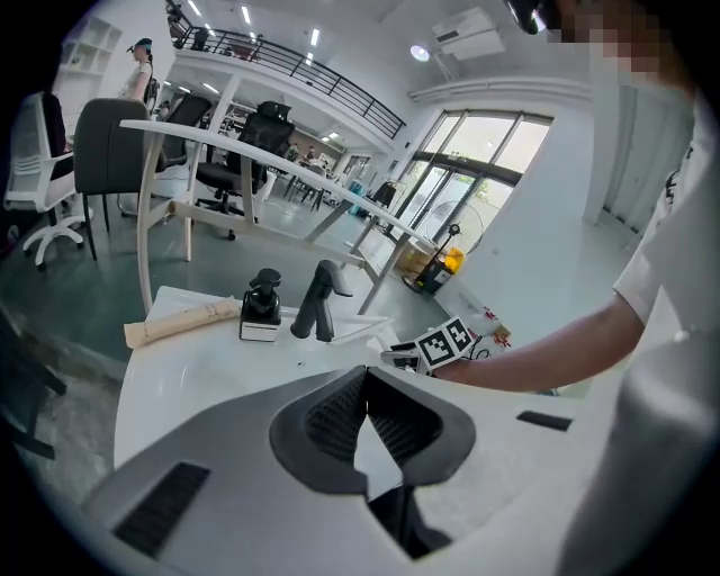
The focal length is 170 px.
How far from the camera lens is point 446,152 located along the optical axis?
11.375 feet

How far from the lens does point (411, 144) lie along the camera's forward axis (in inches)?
160.16

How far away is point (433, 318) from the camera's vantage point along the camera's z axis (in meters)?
2.118

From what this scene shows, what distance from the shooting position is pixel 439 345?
0.274 m

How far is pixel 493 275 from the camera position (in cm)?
215.3

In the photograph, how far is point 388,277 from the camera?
95.01 inches

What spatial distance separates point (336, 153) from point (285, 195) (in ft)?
14.075

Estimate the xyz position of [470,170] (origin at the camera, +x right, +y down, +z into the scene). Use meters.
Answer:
(2.284, -2.410, 2.836)

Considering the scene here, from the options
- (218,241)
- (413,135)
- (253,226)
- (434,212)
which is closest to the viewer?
(253,226)

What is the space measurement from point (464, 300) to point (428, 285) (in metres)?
0.620

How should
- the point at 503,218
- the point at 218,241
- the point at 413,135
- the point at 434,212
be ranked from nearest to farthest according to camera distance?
1. the point at 218,241
2. the point at 503,218
3. the point at 434,212
4. the point at 413,135

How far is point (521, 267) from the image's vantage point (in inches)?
72.95

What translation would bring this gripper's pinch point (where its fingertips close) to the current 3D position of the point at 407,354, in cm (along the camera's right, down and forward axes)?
(8.7, 9.4, 22.4)

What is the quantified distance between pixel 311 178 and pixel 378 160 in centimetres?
629.8

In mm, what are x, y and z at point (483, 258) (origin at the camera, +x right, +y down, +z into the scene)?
(1875, -409, 2311)

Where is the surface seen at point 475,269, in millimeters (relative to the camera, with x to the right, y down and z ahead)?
(1767, -236, 2381)

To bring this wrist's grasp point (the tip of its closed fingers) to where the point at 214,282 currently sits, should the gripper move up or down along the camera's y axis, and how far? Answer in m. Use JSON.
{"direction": "up", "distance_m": 0.062}

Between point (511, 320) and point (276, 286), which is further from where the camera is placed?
point (511, 320)

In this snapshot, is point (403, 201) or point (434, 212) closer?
point (434, 212)

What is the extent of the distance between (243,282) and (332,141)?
6644mm

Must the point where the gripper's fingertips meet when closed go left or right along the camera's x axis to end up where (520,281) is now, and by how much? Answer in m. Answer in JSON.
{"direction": "right", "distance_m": 2.155}

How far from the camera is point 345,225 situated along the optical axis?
10.858 ft

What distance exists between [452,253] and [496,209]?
119.9 centimetres

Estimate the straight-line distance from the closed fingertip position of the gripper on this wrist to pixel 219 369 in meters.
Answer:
0.270

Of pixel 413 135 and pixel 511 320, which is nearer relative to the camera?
pixel 511 320

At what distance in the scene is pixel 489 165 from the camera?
8.183 ft

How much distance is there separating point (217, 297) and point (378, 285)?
0.686 metres
